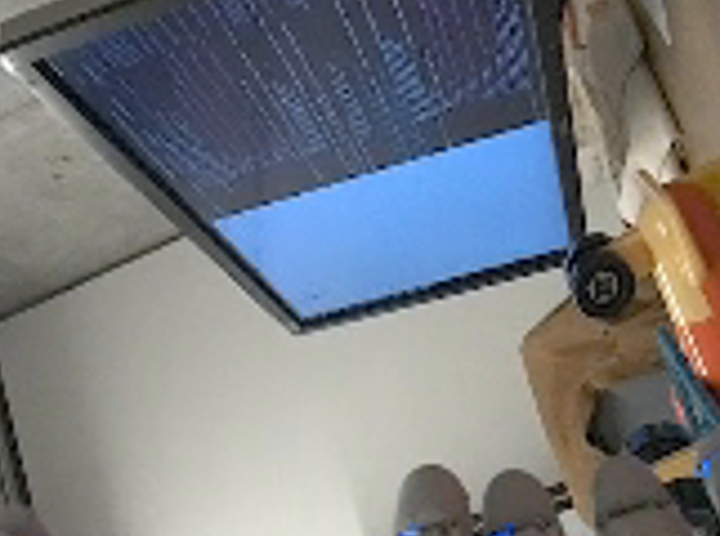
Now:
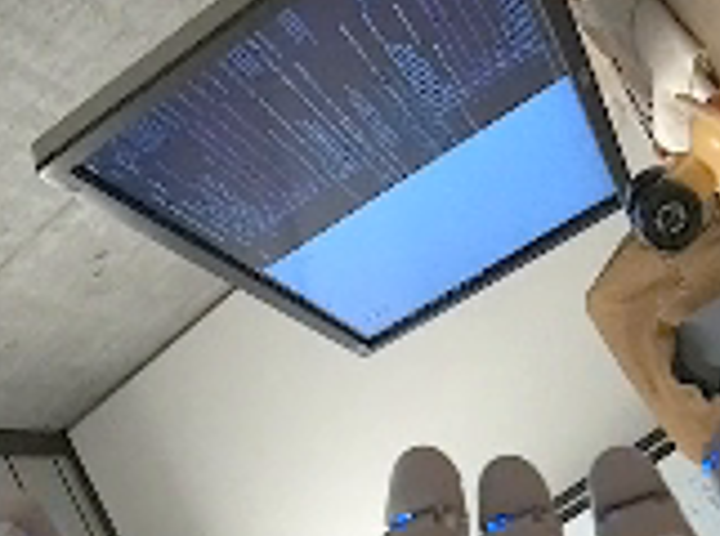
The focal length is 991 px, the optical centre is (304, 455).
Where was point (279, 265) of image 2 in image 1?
[229, 222]
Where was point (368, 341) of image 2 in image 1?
[303, 322]
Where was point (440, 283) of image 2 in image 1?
[384, 285]
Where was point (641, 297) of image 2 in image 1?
[573, 353]
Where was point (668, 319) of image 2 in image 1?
[593, 382]
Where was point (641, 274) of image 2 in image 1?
[578, 332]
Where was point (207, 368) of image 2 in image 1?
[143, 304]
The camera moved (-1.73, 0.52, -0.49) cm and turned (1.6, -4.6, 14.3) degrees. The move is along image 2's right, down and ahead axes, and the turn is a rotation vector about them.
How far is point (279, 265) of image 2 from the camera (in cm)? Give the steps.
Same point in image 1: (229, 222)
Lens distortion: small, but non-square pixels can throw off triangulation
Estimated depth ~ 94.2 cm
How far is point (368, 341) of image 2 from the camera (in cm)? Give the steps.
Same point in image 1: (303, 322)
Lens distortion: small, but non-square pixels can throw off triangulation
Estimated depth ~ 118.4 cm
